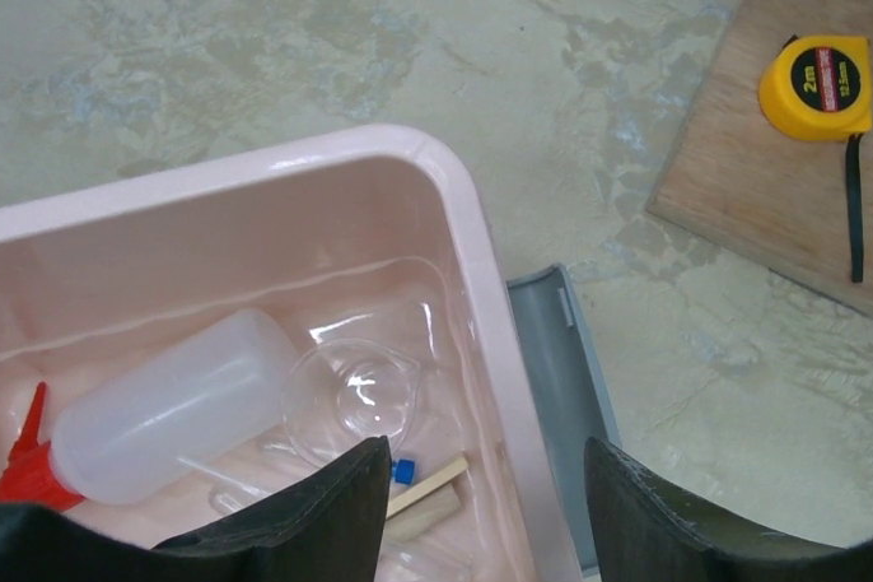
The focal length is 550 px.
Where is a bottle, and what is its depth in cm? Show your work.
Location: (180, 410)
Edge pixels: (120, 376), (168, 482)
Apparent span = √((168 − 120)² + (482 − 376)²) = 116 px
Actual span ≈ 5.5 cm
Depth = focal length × actual span / apparent span = 550 × 5.5 / 116 = 26.1 cm
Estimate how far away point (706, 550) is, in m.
0.066
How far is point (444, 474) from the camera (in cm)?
29.4
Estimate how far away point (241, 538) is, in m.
0.074
